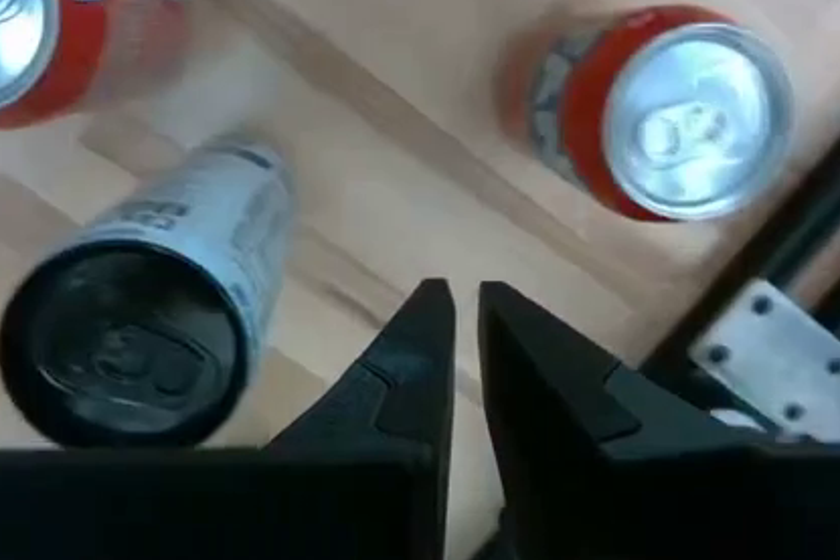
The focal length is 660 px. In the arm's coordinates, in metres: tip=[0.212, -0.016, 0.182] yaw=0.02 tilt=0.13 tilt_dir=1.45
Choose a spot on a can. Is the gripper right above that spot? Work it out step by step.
Can: at (3, 13)
Spot straight below the gripper: (435, 147)
Offset right in the image ≈ -0.111 m
Offset up in the image ≈ 0.051 m
Image right, in the arm's axes = (cos(yaw), sin(yaw)) = (cos(0.02), sin(0.02)) = (1.000, 0.020)
Image up, in the arm's axes = (-sin(yaw), cos(yaw)) = (-0.020, 1.000)
Move = offset right * image right + offset up * image up = -0.111 * (1.000, 0.020) + 0.051 * (-0.020, 1.000) = (-0.112, 0.049) m
Goal = tip + move = (0.212, -0.016) + (-0.112, 0.049) = (0.100, 0.033) m
Length of the move = sqrt((-0.112)^2 + 0.049^2) = 0.122 m
Lined up (within 0.02 m)? 0.122 >= 0.02, so no
